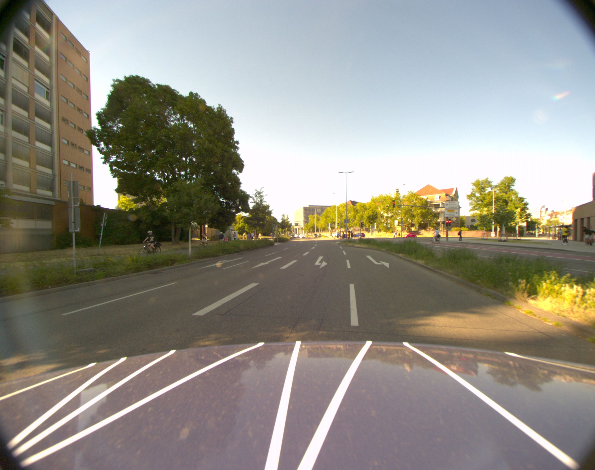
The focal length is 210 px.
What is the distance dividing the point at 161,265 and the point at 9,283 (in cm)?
501

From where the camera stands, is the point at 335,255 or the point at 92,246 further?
the point at 92,246

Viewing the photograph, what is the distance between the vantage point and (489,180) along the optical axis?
7976cm

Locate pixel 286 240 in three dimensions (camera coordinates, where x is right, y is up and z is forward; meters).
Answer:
(-2.45, -0.57, 40.68)

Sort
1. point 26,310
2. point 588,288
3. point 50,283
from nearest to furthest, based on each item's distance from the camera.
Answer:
point 588,288 < point 26,310 < point 50,283

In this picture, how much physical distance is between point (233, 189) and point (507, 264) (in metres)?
24.6

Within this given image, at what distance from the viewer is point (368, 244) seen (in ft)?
79.6

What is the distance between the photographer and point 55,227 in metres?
20.4

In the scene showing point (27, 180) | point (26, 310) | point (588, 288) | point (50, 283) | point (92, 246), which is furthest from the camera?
point (27, 180)

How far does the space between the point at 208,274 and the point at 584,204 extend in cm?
4109

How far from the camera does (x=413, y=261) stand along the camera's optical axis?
35.2 ft

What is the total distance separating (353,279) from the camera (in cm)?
757

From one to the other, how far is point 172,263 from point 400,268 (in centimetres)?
1169

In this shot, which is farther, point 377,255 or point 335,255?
point 335,255

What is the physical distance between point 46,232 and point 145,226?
1148cm

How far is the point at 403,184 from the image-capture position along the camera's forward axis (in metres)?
48.2

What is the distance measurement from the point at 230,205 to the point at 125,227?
12.9 meters

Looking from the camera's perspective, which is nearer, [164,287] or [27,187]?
[164,287]

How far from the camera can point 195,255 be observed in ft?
47.0

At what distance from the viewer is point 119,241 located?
86.2 ft

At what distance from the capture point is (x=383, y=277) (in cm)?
781

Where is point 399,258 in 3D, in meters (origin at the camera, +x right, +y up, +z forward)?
(5.85, -1.23, 12.13)

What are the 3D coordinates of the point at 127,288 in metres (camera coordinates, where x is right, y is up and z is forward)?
(-6.06, -1.80, 7.39)
